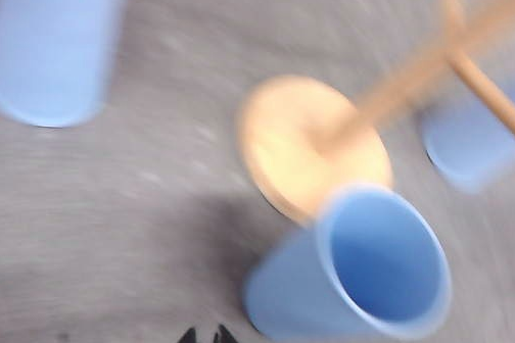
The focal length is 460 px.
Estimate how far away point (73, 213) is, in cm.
30.1
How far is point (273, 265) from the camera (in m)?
0.29
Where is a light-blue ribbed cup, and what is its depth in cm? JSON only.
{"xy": [364, 273], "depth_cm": 30.8}
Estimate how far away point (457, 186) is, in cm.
48.2
